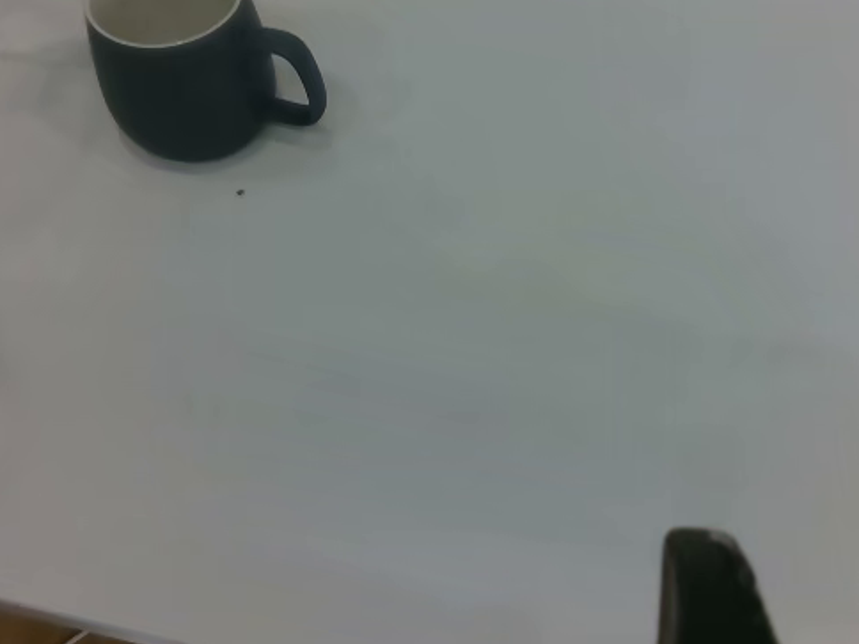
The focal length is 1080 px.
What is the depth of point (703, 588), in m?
0.109
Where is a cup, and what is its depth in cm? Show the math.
Pixel: (181, 54)
Edge pixels: (99, 86), (262, 24)
Size in pixels = sqrt((262 - 99)**2 + (86 - 24)**2) = 174 px
Real size ~ 9.4 cm
Distance = focal length * real size / size in pixels = 1080 * 9.4 / 174 = 58.3 cm
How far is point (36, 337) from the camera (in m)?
0.541
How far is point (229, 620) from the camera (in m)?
0.464
